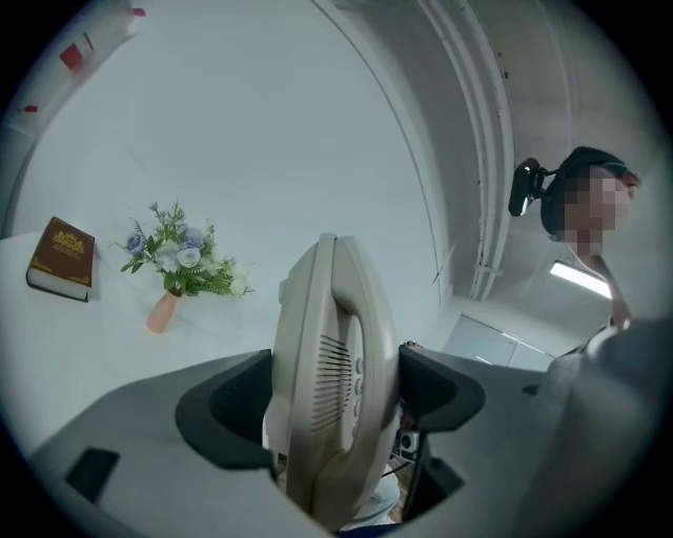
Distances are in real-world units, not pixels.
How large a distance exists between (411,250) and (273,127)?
1.128 metres

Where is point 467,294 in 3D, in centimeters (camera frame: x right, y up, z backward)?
(237.5, -44.1, -236.2)

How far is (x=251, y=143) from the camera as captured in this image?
39.8 cm

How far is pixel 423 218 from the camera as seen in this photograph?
1139mm

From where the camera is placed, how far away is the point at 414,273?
1277 millimetres

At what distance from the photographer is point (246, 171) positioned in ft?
1.383

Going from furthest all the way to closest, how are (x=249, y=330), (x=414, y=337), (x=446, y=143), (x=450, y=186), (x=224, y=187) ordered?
1. (x=414, y=337)
2. (x=450, y=186)
3. (x=446, y=143)
4. (x=249, y=330)
5. (x=224, y=187)

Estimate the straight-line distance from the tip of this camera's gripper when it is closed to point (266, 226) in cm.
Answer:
51.5

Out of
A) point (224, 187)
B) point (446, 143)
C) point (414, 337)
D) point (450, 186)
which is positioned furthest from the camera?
point (414, 337)

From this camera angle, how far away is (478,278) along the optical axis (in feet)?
6.229

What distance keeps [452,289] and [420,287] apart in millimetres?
1633

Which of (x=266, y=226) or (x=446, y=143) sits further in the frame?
(x=446, y=143)

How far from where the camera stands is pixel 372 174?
72.6cm

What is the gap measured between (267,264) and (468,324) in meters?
3.119

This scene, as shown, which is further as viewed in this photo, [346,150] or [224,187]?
[346,150]

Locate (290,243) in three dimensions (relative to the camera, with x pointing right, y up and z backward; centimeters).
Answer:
(-16.9, 10.3, -58.3)

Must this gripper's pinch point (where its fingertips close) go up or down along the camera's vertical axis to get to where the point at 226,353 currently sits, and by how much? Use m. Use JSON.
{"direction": "down", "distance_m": 0.241}

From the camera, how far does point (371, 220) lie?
31.50 inches

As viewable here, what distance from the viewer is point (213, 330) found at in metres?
0.484

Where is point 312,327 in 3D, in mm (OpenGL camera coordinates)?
(-11, -28, -76)

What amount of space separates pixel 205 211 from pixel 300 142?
407 millimetres

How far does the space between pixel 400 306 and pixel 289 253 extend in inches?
41.55

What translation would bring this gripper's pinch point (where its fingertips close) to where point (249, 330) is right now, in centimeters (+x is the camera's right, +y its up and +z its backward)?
(-35.0, -18.8, -46.0)

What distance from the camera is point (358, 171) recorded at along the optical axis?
0.670 meters

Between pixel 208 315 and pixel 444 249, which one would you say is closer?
pixel 208 315

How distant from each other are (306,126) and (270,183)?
27.4 cm

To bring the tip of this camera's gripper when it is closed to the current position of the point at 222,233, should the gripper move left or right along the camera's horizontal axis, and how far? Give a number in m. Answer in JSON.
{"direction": "left", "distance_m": 0.365}
